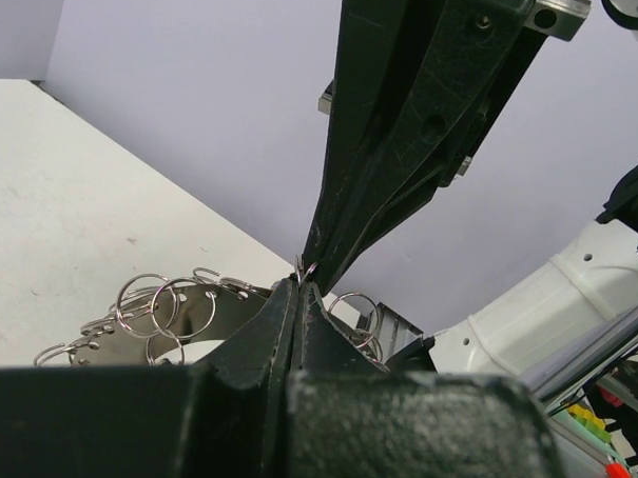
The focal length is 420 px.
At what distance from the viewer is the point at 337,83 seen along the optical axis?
0.148 metres

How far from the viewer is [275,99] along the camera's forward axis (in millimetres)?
660

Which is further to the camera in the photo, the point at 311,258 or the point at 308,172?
the point at 308,172

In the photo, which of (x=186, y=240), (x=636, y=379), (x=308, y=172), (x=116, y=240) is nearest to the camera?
(x=116, y=240)

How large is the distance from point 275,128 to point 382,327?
0.369 metres

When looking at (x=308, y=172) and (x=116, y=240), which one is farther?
(x=308, y=172)

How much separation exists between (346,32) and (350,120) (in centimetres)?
2.9

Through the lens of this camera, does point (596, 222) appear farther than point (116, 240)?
No

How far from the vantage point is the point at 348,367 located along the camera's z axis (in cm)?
7.4

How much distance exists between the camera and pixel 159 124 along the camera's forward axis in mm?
727

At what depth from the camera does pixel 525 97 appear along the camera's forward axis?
56.3cm

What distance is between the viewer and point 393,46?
136 mm

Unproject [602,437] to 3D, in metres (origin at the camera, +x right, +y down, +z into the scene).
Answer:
(0.532, 0.373, 0.775)

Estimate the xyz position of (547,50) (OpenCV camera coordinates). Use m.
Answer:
(0.297, -0.245, 0.537)

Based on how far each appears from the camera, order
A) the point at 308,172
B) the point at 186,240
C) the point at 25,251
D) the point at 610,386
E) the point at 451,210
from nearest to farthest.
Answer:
the point at 25,251
the point at 186,240
the point at 451,210
the point at 308,172
the point at 610,386

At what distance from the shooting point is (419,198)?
0.638ft

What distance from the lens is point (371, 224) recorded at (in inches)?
6.65

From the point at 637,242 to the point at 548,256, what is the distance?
0.329m

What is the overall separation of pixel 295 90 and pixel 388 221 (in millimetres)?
515

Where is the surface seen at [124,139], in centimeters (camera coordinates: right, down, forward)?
(-35.7, -18.3, 75.4)

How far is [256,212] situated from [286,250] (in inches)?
3.34

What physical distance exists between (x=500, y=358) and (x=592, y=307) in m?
0.082

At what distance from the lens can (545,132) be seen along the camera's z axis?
0.571 meters
